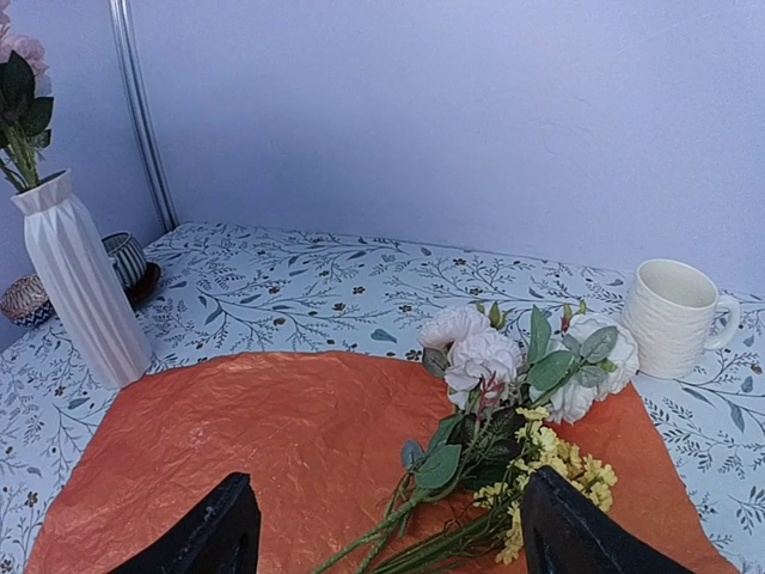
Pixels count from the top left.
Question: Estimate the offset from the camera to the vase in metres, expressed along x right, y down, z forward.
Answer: -0.301, -0.030, 0.305

